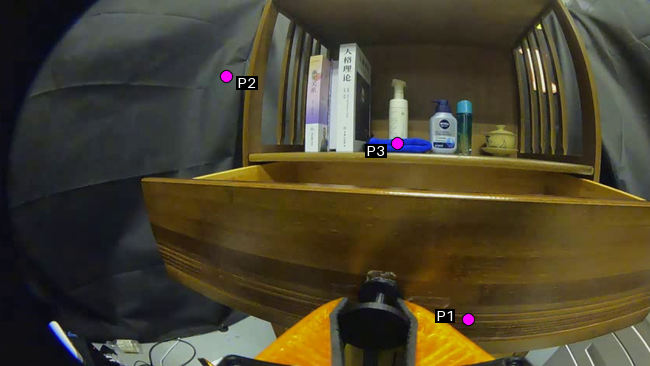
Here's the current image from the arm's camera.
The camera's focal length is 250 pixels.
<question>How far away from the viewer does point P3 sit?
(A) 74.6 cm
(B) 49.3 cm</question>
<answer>(B)</answer>
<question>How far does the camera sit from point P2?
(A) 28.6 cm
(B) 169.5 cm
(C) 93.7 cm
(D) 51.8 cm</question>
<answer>(C)</answer>
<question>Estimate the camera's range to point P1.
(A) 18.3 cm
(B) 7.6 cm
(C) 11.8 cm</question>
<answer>(C)</answer>
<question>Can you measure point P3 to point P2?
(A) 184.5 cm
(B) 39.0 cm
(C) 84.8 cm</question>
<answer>(C)</answer>
